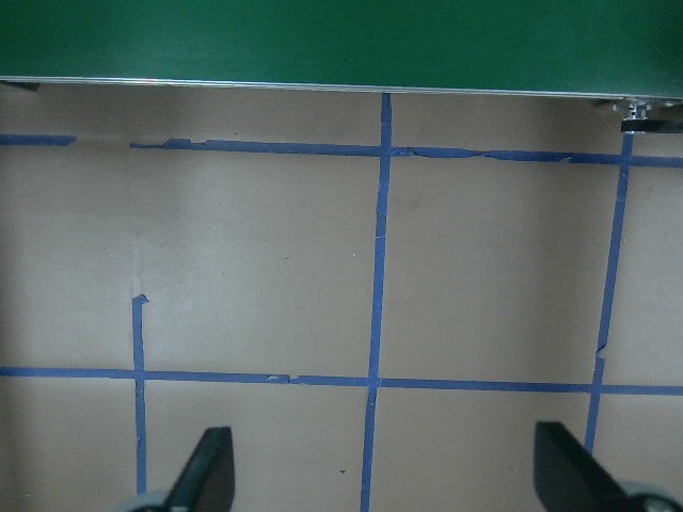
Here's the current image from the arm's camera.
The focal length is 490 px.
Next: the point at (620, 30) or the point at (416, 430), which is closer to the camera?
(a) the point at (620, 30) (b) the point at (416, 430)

a

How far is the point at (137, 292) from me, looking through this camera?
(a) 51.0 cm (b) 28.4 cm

a

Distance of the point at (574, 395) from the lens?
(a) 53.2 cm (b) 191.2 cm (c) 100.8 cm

a

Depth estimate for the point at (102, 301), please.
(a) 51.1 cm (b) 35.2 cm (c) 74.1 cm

a

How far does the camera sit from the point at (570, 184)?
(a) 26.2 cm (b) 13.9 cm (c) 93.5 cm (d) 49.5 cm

d

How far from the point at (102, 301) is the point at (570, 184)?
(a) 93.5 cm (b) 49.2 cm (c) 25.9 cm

b

